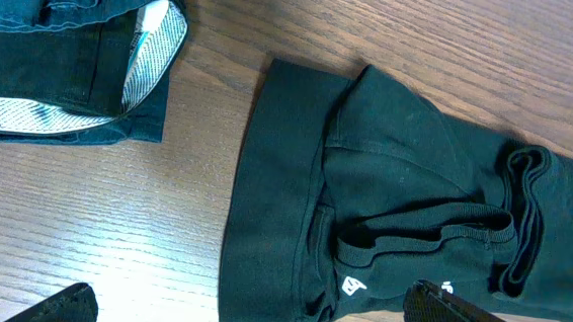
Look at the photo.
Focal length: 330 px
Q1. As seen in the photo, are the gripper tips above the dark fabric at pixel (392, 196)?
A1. No.

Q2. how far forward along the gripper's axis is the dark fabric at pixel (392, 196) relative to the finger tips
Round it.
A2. Estimated 7 in.

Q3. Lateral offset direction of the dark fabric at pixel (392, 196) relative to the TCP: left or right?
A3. From what I can see, right.

